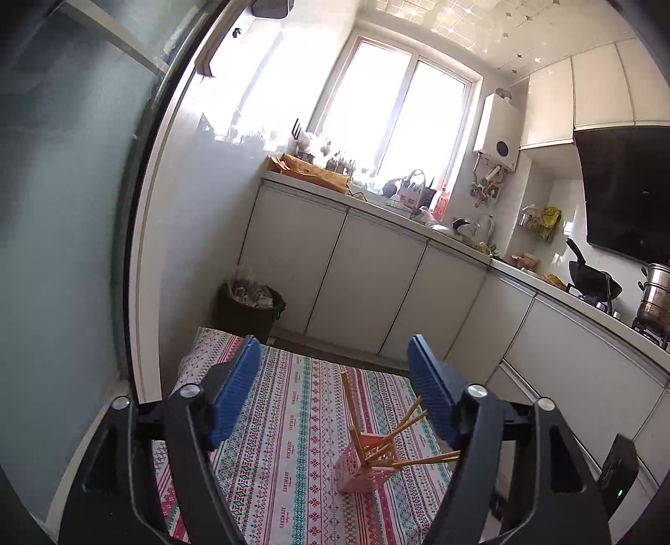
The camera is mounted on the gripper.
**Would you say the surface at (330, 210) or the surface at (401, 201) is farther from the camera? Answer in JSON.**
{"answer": "surface at (401, 201)"}

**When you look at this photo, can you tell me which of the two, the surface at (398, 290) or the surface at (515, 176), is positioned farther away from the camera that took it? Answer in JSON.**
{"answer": "surface at (515, 176)"}

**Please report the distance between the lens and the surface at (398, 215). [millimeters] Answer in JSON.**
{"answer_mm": 1086}

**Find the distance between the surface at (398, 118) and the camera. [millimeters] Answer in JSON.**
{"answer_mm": 1570}

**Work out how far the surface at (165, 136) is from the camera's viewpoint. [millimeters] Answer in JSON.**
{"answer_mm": 179}

